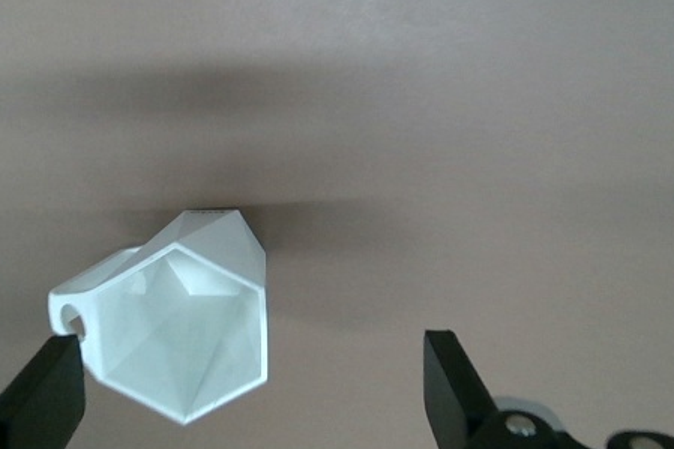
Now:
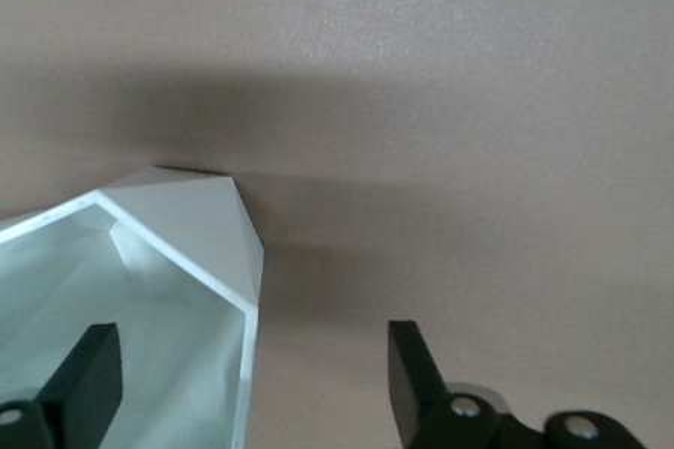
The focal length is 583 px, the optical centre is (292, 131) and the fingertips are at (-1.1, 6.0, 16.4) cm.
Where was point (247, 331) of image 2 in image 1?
[260, 302]
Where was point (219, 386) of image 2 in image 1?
[247, 337]
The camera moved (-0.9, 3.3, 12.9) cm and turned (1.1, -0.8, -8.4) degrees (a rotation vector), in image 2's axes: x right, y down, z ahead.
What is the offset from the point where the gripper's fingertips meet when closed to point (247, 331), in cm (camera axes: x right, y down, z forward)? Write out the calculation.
Same point in image 1: (260, 302)
Lens distortion: small, but there's too little parallax to triangulate reliably
Depth ≈ 13.4 cm
Right of the camera = (x − centre x) × depth / focal length = (247 − 292) × 13.4 / 583 = -1.0 cm
Down from the camera = (y − centre y) × depth / focal length = (331 − 131) × 13.4 / 583 = 4.6 cm
Offset = (right, down, depth) − fingertips = (-1.0, 4.6, 13.4) − (-1.1, 6.0, 16.4) = (0.1, -1.4, -3.0) cm
Between the fingers? maybe
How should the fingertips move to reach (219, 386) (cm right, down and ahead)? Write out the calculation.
Same point in image 1: (247, 337)
Lens distortion: small
With the camera's turn undone = (247, 337) rotated by (-1.1, 0.8, 8.4) degrees = (224, 341)
Parallax in y = 341 − 386 = -45 px
Pixels from centre = 341 − 131 = 210 px
Depth = (focal length × move down − pixels from centre × move ahead) / parallax = (583 × 3.3 − 210 × 12.9) / (-45) = (1923.9 − 2709) / (-45) = -785.1 / (-45) = 17.4 cm
Right of the camera = (x − centre x) × depth / focal length = (219 − 292) × 17.4 / 583 = -2.2 cm
Down from the camera = (y − centre y) × depth / focal length = (386 − 131) × 17.4 / 583 = 7.6 cm
Offset = (right, down, depth) − fingertips = (-2.2, 7.6, 17.4) − (-1.1, 6.0, 16.4) = (-1.1, 1.6, 1.0) cm
Between the fingers? no
